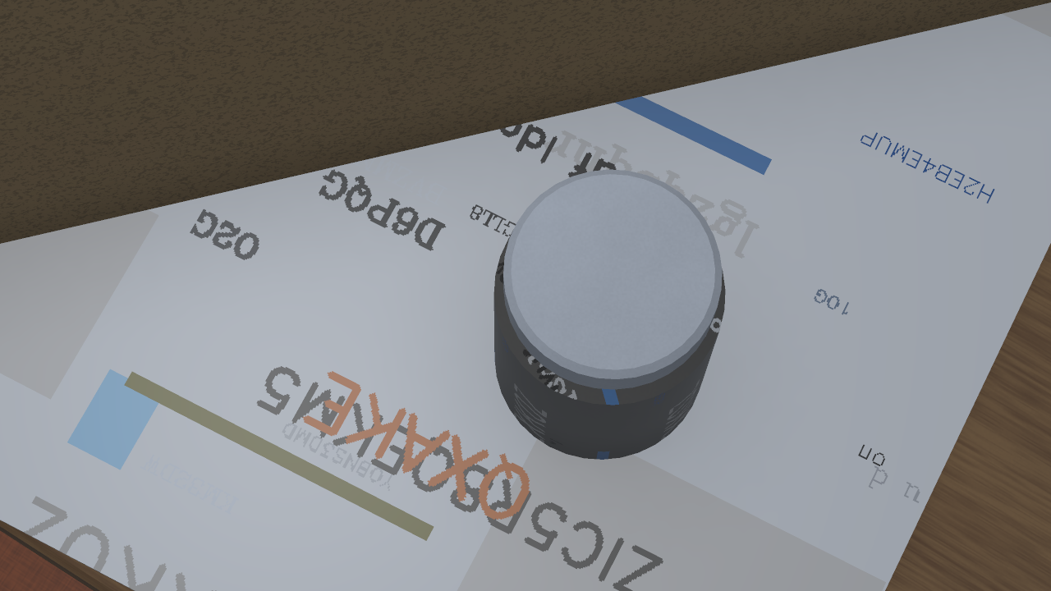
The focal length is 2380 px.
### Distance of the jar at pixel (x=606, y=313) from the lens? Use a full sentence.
The distance from the camera to the jar at pixel (x=606, y=313) is 61.4 centimeters.

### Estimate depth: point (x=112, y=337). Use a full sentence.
The depth of point (x=112, y=337) is 70.8 centimeters.

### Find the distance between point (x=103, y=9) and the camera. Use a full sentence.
In this image, the depth of point (x=103, y=9) is roughly 57.7 centimeters.

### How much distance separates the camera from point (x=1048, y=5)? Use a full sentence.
The camera is separated from point (x=1048, y=5) by 74.1 centimeters.

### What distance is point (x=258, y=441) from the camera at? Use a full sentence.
From the viewpoint of this photo, point (x=258, y=441) is 70.0 centimeters away.

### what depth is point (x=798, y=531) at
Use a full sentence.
From the viewpoint of this photo, point (x=798, y=531) is 69.4 centimeters away.

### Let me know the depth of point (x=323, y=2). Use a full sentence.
In this image, the depth of point (x=323, y=2) is roughly 60.6 centimeters.

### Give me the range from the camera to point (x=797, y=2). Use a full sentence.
The depth of point (x=797, y=2) is 68.7 centimeters.

